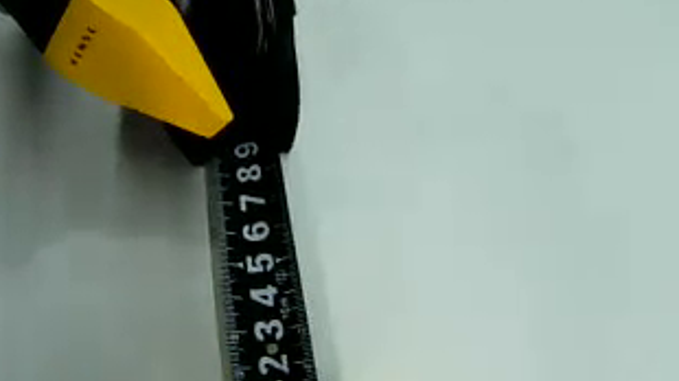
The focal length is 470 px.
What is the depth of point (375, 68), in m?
0.171
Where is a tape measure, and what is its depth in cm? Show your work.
Location: (266, 331)
Edge pixels: (218, 300), (300, 287)
Size in the image = √((300 - 218)² + (300 - 287)²) = 83 px
Physical size ≈ 2.2 cm
Depth = focal length · physical size / size in the image = 470 · 2.2 / 83 = 12.5 cm
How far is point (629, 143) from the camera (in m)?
0.149
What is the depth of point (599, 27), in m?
0.174
